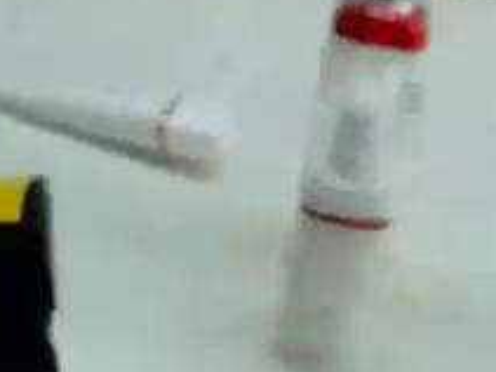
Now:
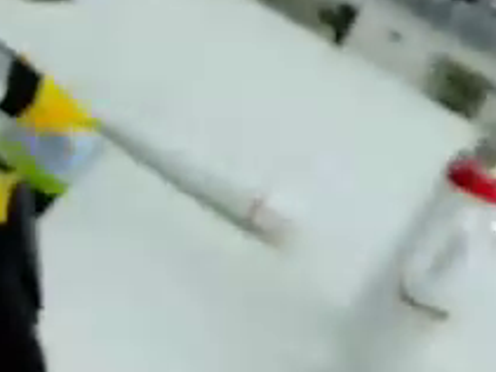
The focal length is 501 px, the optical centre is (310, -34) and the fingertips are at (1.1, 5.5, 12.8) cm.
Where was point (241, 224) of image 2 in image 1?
[159, 160]
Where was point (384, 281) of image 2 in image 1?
[301, 195]
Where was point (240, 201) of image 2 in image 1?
[145, 132]
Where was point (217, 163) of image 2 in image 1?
[112, 98]
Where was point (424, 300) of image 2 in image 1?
[333, 206]
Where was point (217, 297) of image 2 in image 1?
[135, 256]
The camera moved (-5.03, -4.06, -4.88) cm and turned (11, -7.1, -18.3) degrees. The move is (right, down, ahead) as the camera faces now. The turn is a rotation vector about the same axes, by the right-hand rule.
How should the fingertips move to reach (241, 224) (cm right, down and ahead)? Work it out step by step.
Same point in image 1: (159, 160)
Lens distortion: too large to triangulate
Estimated depth ≈ 30.5 cm
Right of the camera ≈ -4.7 cm
Down from the camera ≈ 17.4 cm
Offset = (right, down, depth) − fingertips = (-4.7, 17.4, 30.5) − (1.1, 5.5, 12.8) = (-5.8, 11.9, 17.7) cm
Would the fingertips close on that exact spot? no
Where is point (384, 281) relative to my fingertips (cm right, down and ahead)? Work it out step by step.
Same point in image 1: (301, 195)
Lens distortion: too large to triangulate
Estimated depth ≈ 23.0 cm
Right of the camera ≈ 4.0 cm
Down from the camera ≈ 17.0 cm
Offset = (right, down, depth) − fingertips = (4.0, 17.0, 23.0) − (1.1, 5.5, 12.8) = (2.9, 11.5, 10.2) cm
Would the fingertips close on that exact spot? no
